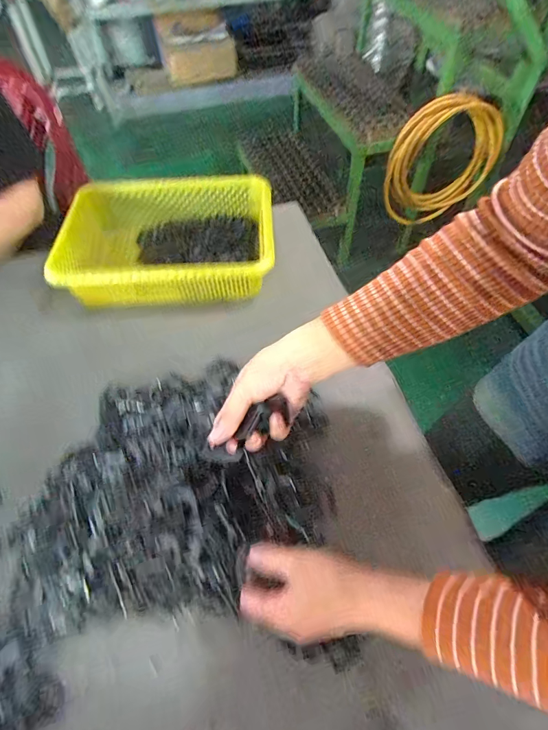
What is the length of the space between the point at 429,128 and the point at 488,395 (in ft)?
3.407

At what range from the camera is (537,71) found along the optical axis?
4.117 feet

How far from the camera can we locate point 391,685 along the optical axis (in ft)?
1.267

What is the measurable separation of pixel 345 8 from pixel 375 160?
1574 mm

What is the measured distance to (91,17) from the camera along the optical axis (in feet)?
6.052

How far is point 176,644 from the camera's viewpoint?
0.406m

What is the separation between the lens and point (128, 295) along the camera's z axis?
62.9 centimetres

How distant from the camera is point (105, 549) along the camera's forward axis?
1.385 feet

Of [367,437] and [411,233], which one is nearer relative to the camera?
[367,437]

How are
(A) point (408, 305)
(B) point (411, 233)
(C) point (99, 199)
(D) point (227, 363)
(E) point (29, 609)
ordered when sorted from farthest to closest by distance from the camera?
(B) point (411, 233), (C) point (99, 199), (D) point (227, 363), (E) point (29, 609), (A) point (408, 305)

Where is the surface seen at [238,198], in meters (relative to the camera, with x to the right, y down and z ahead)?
(-0.069, -0.324, 0.754)

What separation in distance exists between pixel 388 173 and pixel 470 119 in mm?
336

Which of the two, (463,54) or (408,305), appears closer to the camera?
(408,305)

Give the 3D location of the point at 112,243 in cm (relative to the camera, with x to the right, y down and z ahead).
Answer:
(-30.8, -23.2, 73.8)

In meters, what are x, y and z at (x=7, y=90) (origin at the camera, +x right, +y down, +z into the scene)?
(-0.649, -0.669, 0.945)

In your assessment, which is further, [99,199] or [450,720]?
[99,199]

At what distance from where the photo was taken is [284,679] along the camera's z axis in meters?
0.391

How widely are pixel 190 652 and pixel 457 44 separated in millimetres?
1625

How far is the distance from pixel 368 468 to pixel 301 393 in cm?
19.0

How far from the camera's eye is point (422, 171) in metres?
1.373

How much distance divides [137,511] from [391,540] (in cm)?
29.8

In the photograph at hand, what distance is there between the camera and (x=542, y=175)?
9.72 inches

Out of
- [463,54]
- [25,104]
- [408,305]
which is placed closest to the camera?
[408,305]
